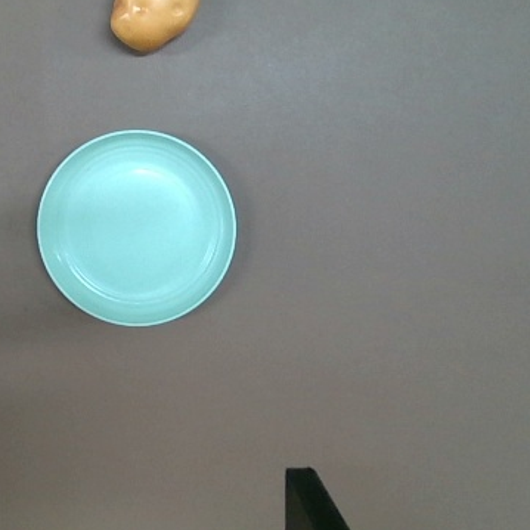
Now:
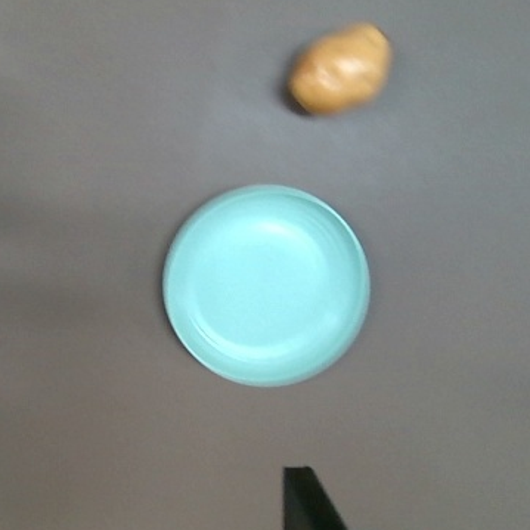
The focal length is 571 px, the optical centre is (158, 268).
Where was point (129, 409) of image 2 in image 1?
[41, 375]
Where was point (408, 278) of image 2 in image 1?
[277, 193]
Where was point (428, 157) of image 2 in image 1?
[269, 70]
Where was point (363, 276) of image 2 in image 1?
[230, 200]
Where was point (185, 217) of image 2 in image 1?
[47, 179]
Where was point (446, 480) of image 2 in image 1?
[360, 381]
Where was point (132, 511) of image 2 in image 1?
[68, 471]
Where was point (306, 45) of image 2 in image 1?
out of view
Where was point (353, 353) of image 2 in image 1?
[242, 277]
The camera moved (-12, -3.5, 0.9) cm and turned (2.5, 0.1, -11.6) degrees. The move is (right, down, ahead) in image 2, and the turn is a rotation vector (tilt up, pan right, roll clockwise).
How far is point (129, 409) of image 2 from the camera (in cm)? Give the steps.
Match in image 1: (41, 375)
Lens distortion: small
With the camera's turn undone = (41, 375) rotated by (-2.5, -0.1, 11.6) degrees = (17, 375)
Parallax in x = 17 - 129 = -112 px
Pixels from centre = 17 - 158 = -141 px
Depth = (focal length * move right - pixels from centre * move ahead) / parallax = (571 * (-12) - (-141) * 0.9) / (-112) = (-6852 - (-126.9)) / (-112) = -6725.1 / (-112) = 60.0 cm
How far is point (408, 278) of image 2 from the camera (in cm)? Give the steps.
Match in image 1: (277, 193)
Lens distortion: small
With the camera's turn undone = (277, 193) rotated by (-2.5, -0.1, 11.6) degrees = (286, 243)
Parallax in x = 286 - 408 = -122 px
Pixels from centre = 286 - 158 = 128 px
Depth = (focal length * move right - pixels from centre * move ahead) / parallax = (571 * (-12) - 128 * 0.9) / (-122) = (-6852 - 115.2) / (-122) = -6967.2 / (-122) = 57.1 cm
